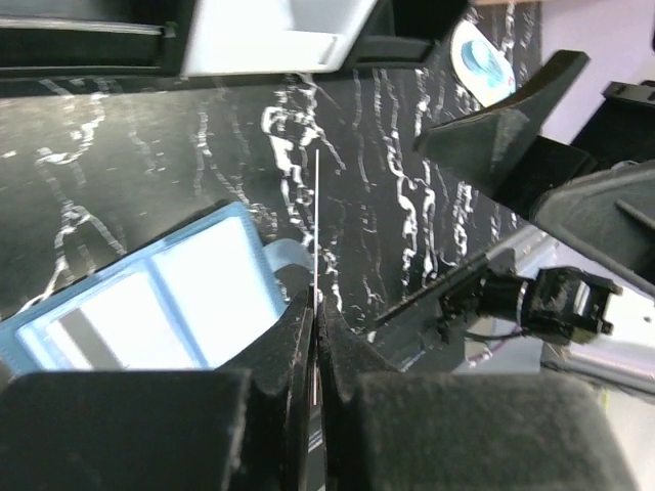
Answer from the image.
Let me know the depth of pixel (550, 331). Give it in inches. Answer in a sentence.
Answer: The camera sees pixel (550, 331) at a depth of 17.7 in.
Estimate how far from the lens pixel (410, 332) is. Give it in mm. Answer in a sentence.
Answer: From the viewpoint of this photo, pixel (410, 332) is 456 mm away.
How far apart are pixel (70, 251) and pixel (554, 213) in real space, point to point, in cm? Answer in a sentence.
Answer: The vector from pixel (70, 251) to pixel (554, 213) has a length of 23.8 cm.
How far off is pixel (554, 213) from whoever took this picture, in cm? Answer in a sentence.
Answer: The camera sees pixel (554, 213) at a depth of 15.3 cm.
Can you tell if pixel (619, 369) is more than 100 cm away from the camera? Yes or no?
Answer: No
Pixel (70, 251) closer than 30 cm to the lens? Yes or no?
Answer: Yes
